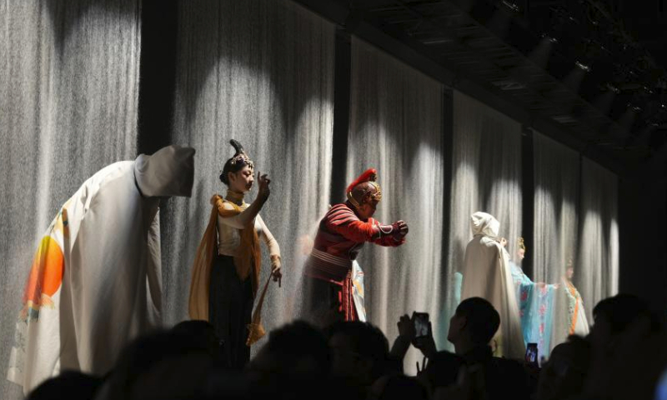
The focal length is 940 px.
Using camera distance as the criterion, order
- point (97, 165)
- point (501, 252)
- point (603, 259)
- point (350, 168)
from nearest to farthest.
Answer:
point (97, 165), point (350, 168), point (501, 252), point (603, 259)

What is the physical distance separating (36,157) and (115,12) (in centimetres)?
109

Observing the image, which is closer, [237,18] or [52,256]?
[52,256]

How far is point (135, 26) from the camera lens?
5574 millimetres

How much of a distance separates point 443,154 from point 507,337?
2007 mm

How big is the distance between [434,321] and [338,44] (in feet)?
9.61

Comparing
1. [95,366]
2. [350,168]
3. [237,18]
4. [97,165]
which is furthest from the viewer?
[350,168]

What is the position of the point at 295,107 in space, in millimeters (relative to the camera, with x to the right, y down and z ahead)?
(-284, -697, 7023)

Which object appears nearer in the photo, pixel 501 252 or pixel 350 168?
pixel 350 168

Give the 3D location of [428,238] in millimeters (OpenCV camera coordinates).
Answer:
(912, 374, 9031)

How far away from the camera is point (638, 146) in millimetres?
15352

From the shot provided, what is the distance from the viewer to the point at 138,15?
5617 millimetres

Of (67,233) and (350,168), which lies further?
(350,168)

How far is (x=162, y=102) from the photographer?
6246 millimetres

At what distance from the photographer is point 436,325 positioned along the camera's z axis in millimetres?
9328

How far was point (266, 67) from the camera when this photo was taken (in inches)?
264

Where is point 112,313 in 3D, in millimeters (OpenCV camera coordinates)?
(-1035, 534, 4398)

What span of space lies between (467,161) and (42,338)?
6512mm

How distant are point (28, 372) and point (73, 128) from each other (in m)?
1.39

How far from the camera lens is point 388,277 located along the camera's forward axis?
27.4 ft

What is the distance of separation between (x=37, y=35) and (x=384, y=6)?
163 inches

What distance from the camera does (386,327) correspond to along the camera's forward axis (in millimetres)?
8250

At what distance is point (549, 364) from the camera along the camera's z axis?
2.57 m
